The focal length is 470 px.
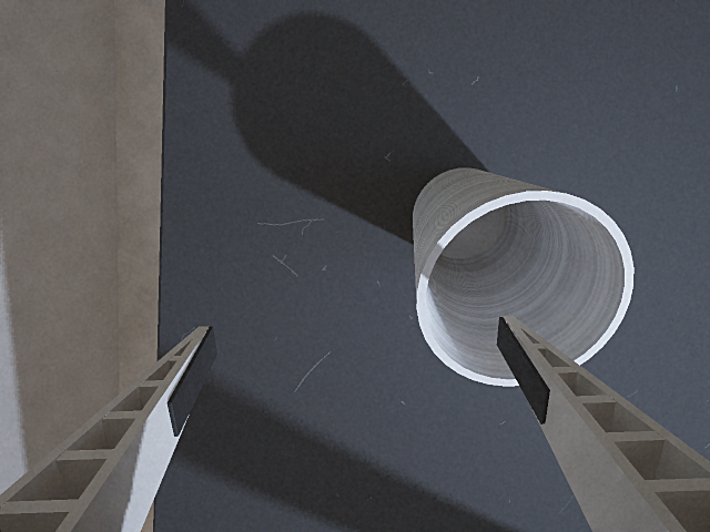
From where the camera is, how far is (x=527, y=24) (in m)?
0.219

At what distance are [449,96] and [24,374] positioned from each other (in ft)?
2.722

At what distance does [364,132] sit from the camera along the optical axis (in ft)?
0.773

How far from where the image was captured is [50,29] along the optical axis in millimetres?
692

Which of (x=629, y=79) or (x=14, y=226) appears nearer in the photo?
(x=629, y=79)

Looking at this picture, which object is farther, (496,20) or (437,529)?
(437,529)

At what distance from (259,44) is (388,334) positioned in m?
0.168

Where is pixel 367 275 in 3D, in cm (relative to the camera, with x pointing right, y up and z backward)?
(0.7, -0.5, -26.5)

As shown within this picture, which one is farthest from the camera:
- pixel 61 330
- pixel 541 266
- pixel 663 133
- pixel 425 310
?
pixel 61 330

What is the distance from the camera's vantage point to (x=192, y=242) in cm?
25.6

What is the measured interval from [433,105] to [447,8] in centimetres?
4.2

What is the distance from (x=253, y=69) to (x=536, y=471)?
12.02 inches

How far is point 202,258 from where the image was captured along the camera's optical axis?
10.24 inches

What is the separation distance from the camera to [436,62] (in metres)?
0.224

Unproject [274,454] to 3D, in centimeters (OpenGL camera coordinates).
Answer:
(-5.3, -12.5, -31.3)

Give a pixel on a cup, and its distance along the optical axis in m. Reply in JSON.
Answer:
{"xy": [514, 269], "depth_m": 0.228}

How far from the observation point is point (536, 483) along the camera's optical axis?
1.069ft

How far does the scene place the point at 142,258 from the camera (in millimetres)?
1048
